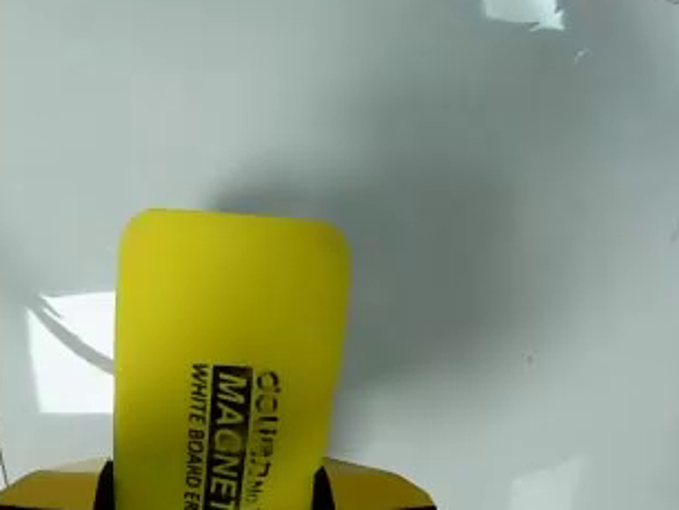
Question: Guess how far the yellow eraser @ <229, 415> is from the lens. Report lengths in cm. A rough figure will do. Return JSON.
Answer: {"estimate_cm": 8}

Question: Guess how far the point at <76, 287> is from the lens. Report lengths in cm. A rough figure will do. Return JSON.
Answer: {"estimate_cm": 14}

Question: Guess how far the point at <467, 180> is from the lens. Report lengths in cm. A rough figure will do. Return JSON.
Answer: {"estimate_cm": 18}

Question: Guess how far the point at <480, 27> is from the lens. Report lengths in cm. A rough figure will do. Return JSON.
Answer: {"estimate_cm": 18}

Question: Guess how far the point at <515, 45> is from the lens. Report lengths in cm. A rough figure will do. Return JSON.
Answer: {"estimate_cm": 18}

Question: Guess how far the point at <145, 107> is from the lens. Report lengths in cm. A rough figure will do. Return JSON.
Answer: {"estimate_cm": 15}

